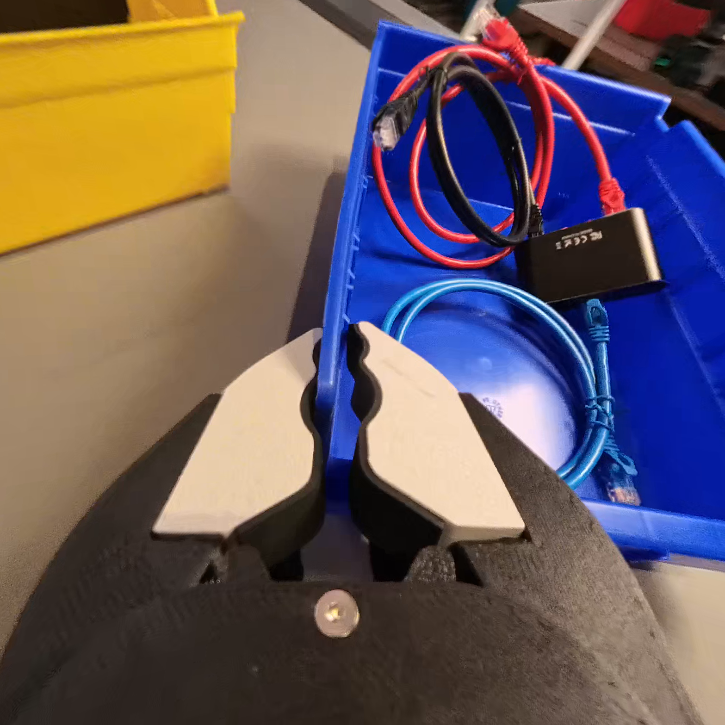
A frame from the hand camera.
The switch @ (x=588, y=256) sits 9.3 inches from the camera.
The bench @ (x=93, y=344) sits 7.6 inches from the camera.
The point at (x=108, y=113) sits 7.4 inches from the camera.
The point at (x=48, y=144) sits 7.1 inches from the camera.
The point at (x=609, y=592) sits 2.3 inches from the camera.
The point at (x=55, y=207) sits 8.1 inches from the camera.
